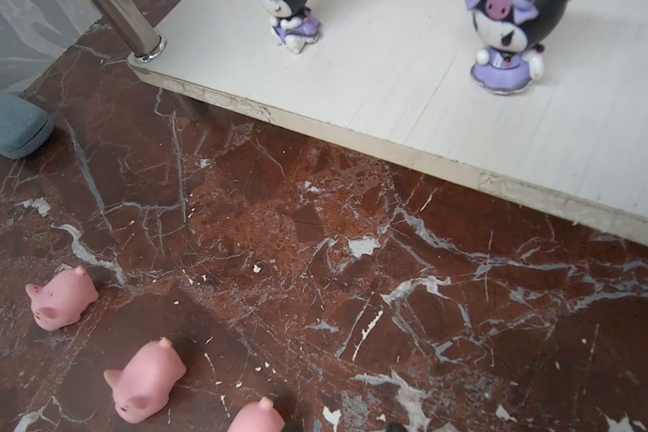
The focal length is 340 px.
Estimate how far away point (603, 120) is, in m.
0.153
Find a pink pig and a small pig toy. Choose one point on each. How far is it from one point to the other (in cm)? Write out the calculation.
Pink pig: at (61, 300), depth ≈ 25.2 cm
Small pig toy: at (141, 386), depth ≈ 20.2 cm
Gap in the image plane ≈ 9.7 cm
Depth gap = 25.2 - 20.2 = 5.0 cm
Distance = √(gap in the image plane² + depth gap²) = √(9.7² + 5.0²) = 10.9 cm
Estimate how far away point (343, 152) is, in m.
0.272
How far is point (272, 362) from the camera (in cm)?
21.3
